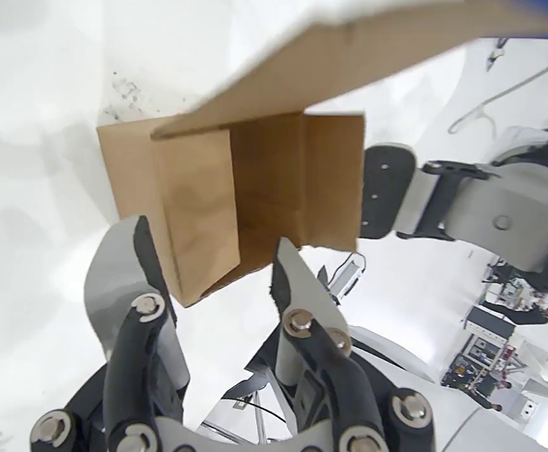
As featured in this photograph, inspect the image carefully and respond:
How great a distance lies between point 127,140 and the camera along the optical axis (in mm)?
139

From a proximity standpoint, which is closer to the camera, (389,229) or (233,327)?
(389,229)

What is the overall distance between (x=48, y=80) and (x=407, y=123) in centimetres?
37.9

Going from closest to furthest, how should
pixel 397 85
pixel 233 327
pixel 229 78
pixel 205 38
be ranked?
pixel 205 38
pixel 229 78
pixel 233 327
pixel 397 85

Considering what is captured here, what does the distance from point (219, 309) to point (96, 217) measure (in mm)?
146

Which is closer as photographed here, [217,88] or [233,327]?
[217,88]

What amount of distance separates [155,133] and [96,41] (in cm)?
7.7

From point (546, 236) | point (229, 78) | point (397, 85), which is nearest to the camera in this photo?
point (546, 236)

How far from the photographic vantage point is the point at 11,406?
17.3 cm

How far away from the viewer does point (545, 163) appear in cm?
21.4

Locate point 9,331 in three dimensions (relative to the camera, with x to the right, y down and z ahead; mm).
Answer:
(-158, 62, 160)

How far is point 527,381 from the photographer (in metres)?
5.150

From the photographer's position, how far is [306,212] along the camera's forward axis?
183mm

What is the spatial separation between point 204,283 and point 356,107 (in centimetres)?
24.4

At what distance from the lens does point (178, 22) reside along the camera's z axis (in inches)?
6.93

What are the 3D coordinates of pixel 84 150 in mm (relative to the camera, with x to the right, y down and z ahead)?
(-105, -42, 163)

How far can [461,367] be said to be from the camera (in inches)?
204.63

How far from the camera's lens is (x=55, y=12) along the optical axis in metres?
0.135

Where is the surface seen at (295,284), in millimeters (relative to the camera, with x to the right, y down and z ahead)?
(8, 20, 106)

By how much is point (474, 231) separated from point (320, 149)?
0.107 metres

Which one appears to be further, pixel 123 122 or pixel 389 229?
pixel 389 229

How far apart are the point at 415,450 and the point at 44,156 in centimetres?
19.4

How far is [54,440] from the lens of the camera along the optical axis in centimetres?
5.4
